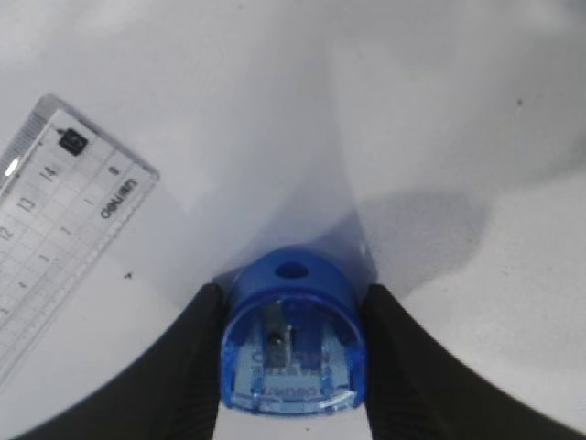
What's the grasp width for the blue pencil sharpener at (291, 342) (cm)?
Looks like 3.2 cm.
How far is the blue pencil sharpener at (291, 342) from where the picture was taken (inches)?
The camera is 4.1 in from the blue pencil sharpener at (291, 342).
